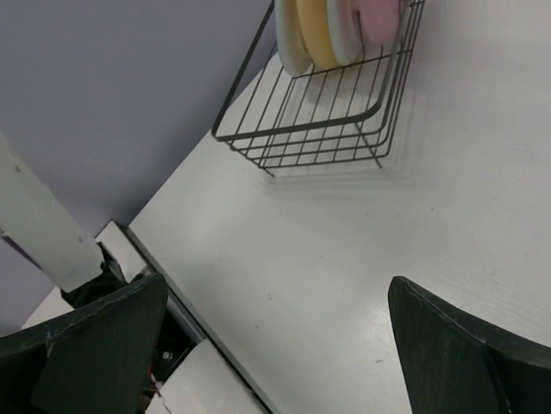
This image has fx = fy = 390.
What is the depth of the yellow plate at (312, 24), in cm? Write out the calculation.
True size ≈ 3.7 cm
Opposite edges: (302, 36), (328, 31)
Size in pixels = √((328 - 302)² + (36 - 31)²) = 26 px
Depth = focal length · true size / size in pixels = 390 · 3.7 / 26 = 55.5 cm
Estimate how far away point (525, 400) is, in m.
0.06
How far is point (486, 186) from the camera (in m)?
0.42
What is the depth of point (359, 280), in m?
0.44
